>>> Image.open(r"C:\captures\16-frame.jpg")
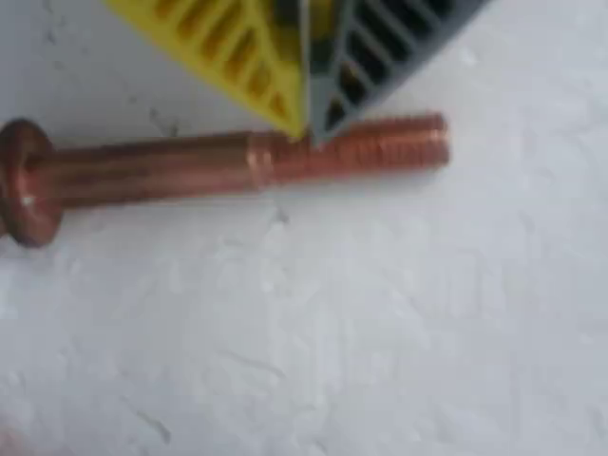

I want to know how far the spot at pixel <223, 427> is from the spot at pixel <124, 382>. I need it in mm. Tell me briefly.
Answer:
Approximately 37 millimetres.
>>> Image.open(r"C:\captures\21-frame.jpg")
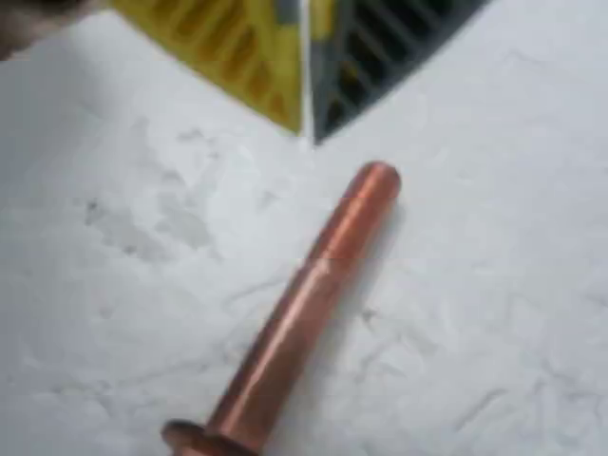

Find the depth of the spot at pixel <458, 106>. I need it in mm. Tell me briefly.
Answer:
Maybe 161 millimetres.
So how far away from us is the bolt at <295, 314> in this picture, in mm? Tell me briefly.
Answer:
Close to 156 millimetres.
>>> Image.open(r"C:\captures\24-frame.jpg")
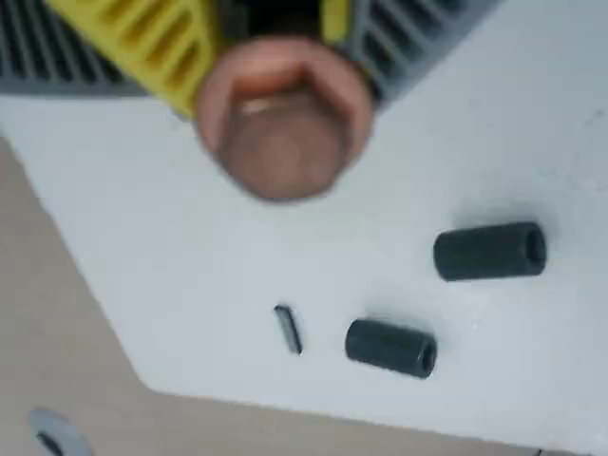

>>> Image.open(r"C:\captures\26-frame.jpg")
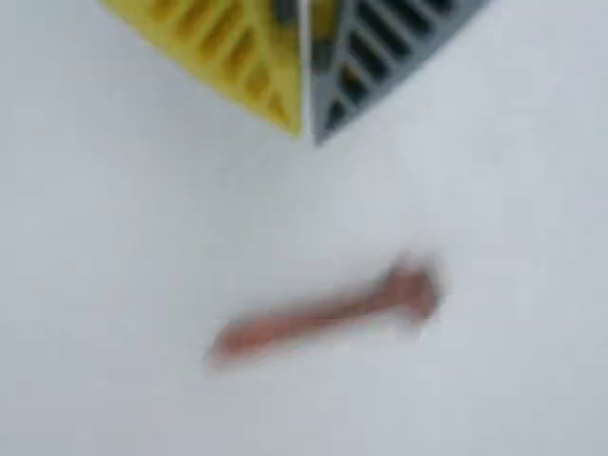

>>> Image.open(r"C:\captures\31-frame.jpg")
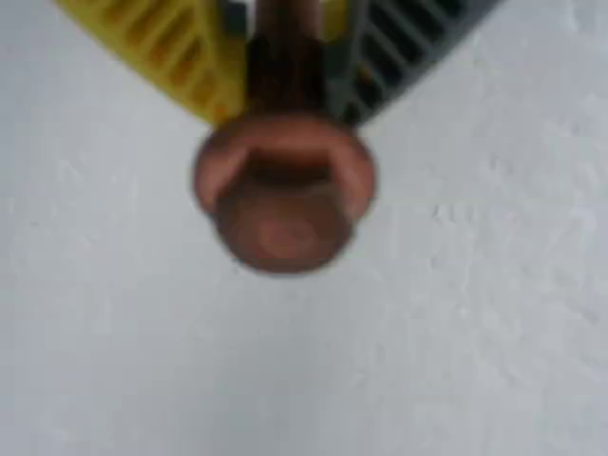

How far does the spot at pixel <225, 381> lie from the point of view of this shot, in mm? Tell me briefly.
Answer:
Close to 252 millimetres.
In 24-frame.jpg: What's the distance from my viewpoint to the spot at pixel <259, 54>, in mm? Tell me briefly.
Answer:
Depth: 72 millimetres.
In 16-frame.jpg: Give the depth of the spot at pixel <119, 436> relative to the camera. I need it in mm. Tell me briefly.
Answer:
Depth: 145 millimetres.
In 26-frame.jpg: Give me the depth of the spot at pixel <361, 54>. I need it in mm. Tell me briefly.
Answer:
Somewhere near 91 millimetres.
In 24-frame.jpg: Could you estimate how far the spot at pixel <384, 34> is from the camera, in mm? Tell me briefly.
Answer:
I'd estimate 74 millimetres.
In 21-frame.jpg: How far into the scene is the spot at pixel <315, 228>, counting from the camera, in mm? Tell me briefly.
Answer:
Around 182 millimetres.
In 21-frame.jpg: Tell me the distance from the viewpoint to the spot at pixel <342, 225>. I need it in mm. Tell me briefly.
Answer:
155 millimetres from the camera.
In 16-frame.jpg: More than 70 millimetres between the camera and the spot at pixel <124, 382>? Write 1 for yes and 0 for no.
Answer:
1
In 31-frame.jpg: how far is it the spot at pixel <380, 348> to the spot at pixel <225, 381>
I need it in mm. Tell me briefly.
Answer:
100 millimetres or so.
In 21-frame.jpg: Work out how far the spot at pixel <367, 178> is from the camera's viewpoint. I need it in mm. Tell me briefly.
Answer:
The camera is 155 millimetres from the spot at pixel <367, 178>.
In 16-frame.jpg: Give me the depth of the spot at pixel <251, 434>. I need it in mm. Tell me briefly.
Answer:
Maybe 147 millimetres.
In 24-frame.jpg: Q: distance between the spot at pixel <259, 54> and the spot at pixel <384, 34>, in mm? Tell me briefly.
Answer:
About 22 millimetres.
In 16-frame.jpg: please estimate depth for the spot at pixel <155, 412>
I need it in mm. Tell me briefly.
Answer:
Close to 147 millimetres.
